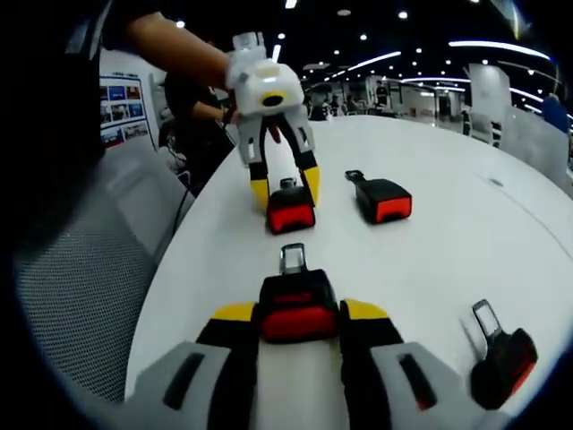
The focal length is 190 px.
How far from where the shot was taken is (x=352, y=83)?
15.999 ft

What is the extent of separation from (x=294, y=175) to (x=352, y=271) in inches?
9.92

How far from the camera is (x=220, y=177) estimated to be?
45.2 centimetres

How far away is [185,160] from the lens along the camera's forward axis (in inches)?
45.95

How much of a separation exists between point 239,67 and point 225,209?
8.31 inches

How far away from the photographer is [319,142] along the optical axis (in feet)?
1.94

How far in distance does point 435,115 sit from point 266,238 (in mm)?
6658

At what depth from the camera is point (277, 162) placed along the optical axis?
45.8cm

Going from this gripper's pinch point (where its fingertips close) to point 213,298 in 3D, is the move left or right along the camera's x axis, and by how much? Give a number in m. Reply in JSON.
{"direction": "left", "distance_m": 0.075}

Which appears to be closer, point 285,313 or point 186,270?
point 285,313

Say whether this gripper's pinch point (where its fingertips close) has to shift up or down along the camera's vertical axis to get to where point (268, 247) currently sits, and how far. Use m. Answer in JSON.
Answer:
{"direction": "up", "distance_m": 0.033}

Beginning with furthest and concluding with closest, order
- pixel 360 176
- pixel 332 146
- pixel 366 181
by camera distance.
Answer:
pixel 332 146 > pixel 360 176 > pixel 366 181

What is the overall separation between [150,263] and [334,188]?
295mm

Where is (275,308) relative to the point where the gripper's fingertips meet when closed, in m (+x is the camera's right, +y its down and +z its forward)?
(-0.015, -0.008, -0.020)

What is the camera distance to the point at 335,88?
519.0 cm

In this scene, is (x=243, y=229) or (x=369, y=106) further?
(x=369, y=106)

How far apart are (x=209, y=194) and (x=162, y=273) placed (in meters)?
0.21

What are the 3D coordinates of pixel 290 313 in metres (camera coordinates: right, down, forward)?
(-0.002, 0.055, 0.102)

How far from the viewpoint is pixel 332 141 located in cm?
59.1

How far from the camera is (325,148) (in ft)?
1.67

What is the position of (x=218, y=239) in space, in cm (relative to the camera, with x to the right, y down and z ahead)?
(-9.3, 2.4, 22.2)

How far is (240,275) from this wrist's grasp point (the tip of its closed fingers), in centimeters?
6.9

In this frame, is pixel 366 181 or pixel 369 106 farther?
pixel 369 106

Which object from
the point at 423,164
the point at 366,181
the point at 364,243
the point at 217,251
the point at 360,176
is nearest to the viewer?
the point at 364,243

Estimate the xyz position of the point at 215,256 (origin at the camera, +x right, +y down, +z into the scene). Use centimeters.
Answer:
(-8.7, 4.1, 19.5)

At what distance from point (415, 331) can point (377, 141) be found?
1.837 feet

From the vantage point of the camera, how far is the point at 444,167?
0.970ft
